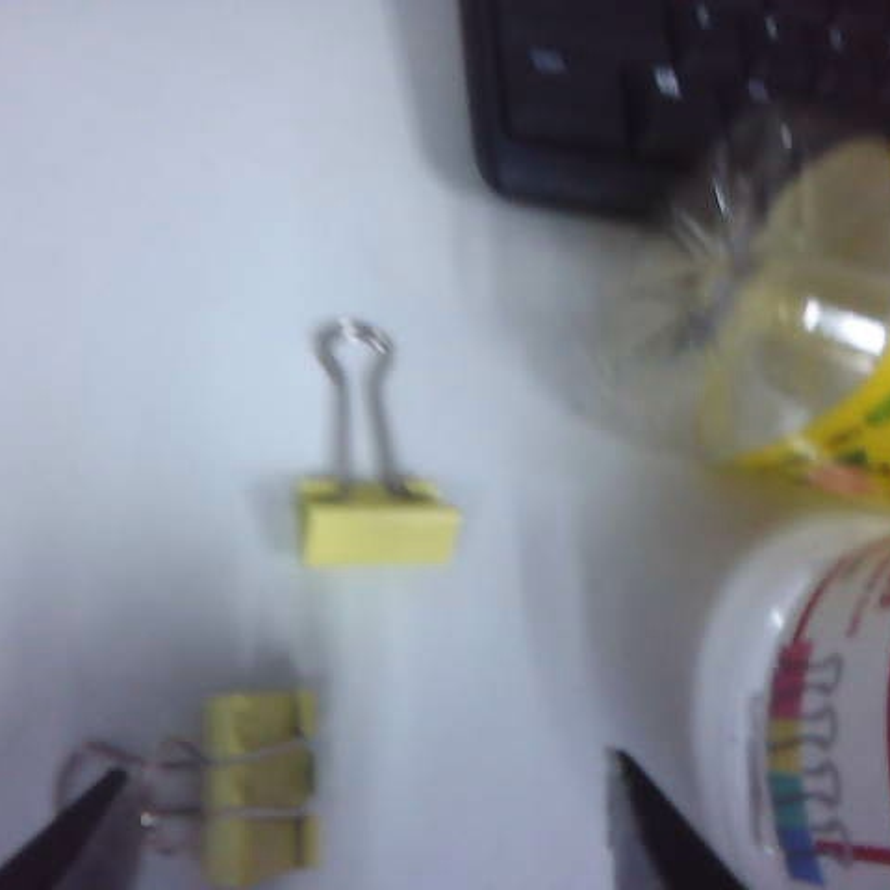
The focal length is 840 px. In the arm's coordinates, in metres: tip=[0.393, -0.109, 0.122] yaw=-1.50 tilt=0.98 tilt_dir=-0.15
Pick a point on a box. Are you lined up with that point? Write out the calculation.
Box: pixel (883, 725)
Spot straight below the gripper: (308, 798)
Gap right in the picture ≈ 0.080 m
Gap up in the picture ≈ 0.011 m
Picture right, in the arm's axes = (cos(yaw), sin(yaw)) = (cos(-1.50), sin(-1.50)) = (0.071, -0.997)
Picture up, in the arm's axes = (-sin(yaw), cos(yaw)) = (0.997, 0.071)
Move = gap right × picture right + gap up × picture up = 0.080 × (0.071, -0.997) + 0.011 × (0.997, 0.071) = (0.017, -0.079) m
New position = tip + move = (0.393, -0.109) + (0.017, -0.079) = (0.410, -0.188) m
Distance to move = √(0.017² + (-0.079)²) = 0.081 m
Lined up (within 0.02 m)? 0.081 ≥ 0.02, so no
